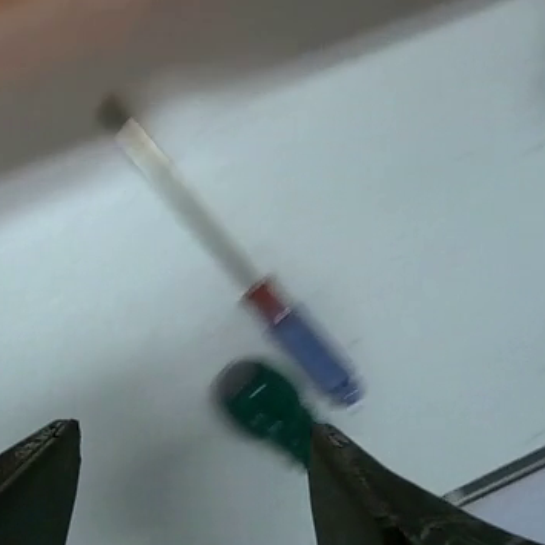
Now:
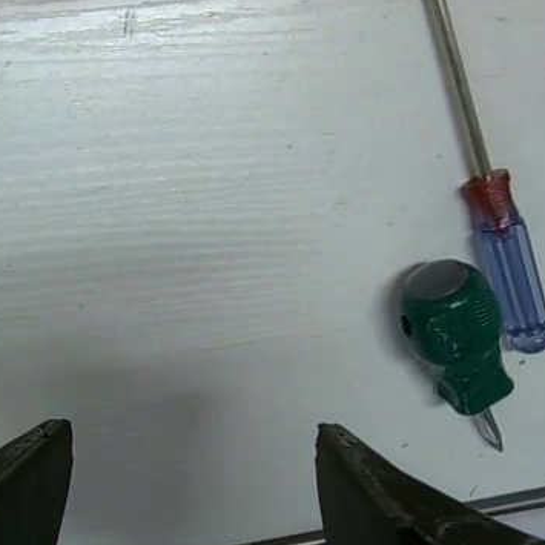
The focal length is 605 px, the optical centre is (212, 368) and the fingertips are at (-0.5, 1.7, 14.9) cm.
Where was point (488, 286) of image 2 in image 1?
[285, 366]
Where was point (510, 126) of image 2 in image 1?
[262, 243]
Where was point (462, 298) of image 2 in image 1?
[259, 386]
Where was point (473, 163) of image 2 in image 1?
[244, 278]
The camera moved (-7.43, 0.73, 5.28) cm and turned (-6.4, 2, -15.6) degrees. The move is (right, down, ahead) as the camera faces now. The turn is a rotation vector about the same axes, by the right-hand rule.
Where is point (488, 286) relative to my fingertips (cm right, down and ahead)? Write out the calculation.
In image 1: (285, 366)
Lens distortion: small
Corrected for the turn = (285, 366) rotated by (6.4, -2, 15.6) degrees = (271, 316)
Parallax in x = 271 − 488 = -217 px
Pixels from centre = 271 − 212 = 59 px
Depth = (focal length × move right − pixels from centre × move ahead) ÷ parallax = (605 × (-7.43) − 59 × 5.28) ÷ (-217) = (-4495.15 − 311.52) ÷ (-217) = -4806.67 ÷ (-217) = 22.2 cm
Right of the camera = (x − centre x) × depth ÷ focal length = (488 − 212) × 22.2 ÷ 605 = 10.1 cm
Down from the camera = (y − centre y) × depth ÷ focal length = (286 − 368) × 22.2 ÷ 605 = -3.0 cm
Offset = (right, down, depth) − fingertips = (10.1, -3.0, 22.2) − (-0.5, 1.7, 14.9) = (10.6, -4.7, 7.3) cm
Would closing now pinch that exact spot? no
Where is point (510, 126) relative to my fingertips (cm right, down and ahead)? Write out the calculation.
In image 1: (262, 243)
Lens distortion: small
Corrected for the turn = (262, 243) rotated by (6.4, -2, 15.6) degrees = (284, 188)
Parallax in x = 284 − 510 = -226 px
Pixels from centre = 284 − 212 = 72 px
Depth = (focal length × move right − pixels from centre × move ahead) ÷ parallax = (605 × (-7.43) − 72 × 5.28) ÷ (-226) = (-4495.15 − 380.16) ÷ (-226) = -4875.31 ÷ (-226) = 21.6 cm
Right of the camera ≈ 10.8 cm
Down from the camera ≈ -8.7 cm
Offset = (right, down, depth) − fingertips = (10.8, -8.7, 21.6) − (-0.5, 1.7, 14.9) = (11.3, -10.4, 6.7) cm
Would closing now pinch that exact spot? no
